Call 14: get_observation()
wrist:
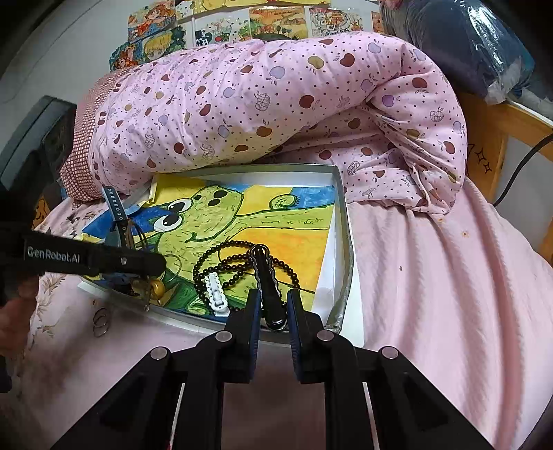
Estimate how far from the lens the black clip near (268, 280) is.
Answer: 132 mm
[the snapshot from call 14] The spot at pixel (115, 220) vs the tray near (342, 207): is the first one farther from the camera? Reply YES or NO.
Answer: NO
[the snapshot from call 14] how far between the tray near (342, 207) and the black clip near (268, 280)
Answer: 135 mm
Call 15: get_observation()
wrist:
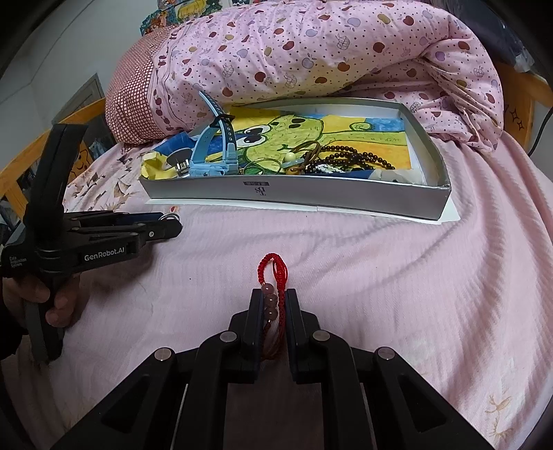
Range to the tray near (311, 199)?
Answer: 174 mm
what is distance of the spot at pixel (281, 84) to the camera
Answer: 268 mm
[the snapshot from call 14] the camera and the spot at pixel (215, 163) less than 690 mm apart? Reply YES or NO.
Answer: YES
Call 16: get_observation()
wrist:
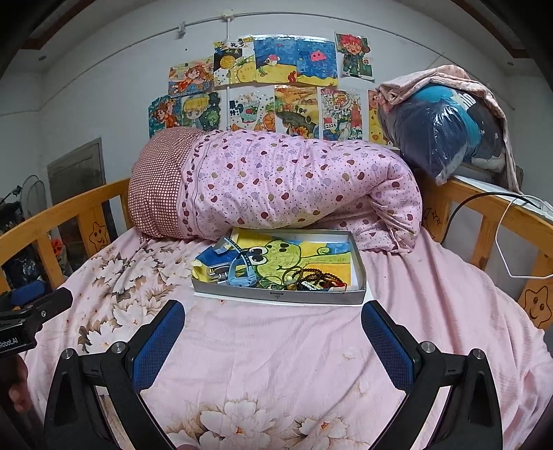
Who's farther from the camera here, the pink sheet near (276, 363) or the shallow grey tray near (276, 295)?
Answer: The shallow grey tray
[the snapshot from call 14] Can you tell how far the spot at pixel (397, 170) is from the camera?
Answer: 259 mm
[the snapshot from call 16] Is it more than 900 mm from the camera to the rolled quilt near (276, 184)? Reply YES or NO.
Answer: NO
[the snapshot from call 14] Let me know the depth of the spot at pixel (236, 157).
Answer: 302 mm
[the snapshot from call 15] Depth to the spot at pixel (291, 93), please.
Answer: 290 mm
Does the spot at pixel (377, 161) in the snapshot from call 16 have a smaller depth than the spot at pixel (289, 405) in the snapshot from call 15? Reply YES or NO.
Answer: NO
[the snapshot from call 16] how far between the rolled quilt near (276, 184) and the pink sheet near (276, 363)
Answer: 415 mm
